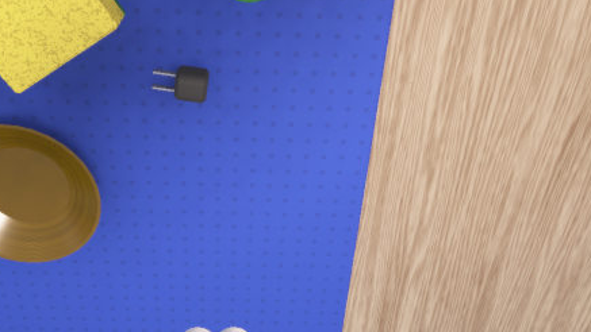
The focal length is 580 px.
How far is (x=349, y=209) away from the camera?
54.0 centimetres

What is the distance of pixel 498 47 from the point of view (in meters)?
1.235

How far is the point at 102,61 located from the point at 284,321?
1.060 feet

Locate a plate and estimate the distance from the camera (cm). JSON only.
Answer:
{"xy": [16, 193], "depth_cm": 50.1}

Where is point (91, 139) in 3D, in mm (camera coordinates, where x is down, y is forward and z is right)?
(-22, 484, -173)

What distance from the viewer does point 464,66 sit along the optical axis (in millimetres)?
1250

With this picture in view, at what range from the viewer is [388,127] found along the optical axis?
1309 mm

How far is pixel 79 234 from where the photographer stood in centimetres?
51.0

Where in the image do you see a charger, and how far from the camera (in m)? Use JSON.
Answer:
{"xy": [187, 83], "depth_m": 0.437}

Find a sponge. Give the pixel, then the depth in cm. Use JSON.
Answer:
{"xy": [43, 18], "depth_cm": 39.5}

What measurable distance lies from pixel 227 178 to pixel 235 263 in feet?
0.319

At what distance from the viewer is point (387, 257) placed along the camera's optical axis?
1.496m

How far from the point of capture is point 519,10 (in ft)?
3.933

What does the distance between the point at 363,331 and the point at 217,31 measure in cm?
132.8

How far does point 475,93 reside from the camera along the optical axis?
50.54 inches

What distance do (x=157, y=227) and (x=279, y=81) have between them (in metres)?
0.182

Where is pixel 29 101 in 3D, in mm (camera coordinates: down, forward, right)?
(-53, 463, -218)
